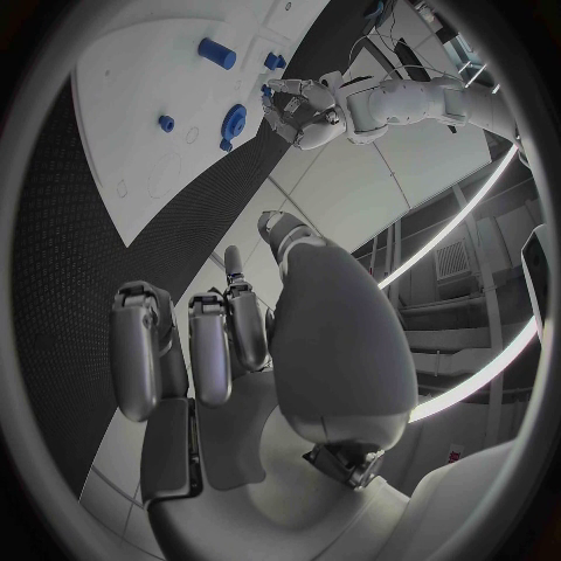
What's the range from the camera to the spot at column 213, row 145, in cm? 24.8 centimeters from the camera.
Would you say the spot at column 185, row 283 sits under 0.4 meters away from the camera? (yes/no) no
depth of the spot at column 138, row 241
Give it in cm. Around 20.2 centimeters.
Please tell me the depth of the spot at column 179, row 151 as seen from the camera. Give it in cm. It's roughly 17.5 centimeters from the lens.
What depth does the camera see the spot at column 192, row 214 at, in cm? Roughly 36.2 centimeters from the viewpoint.
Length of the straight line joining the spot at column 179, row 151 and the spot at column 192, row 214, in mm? Somewhere around 203 millimeters.
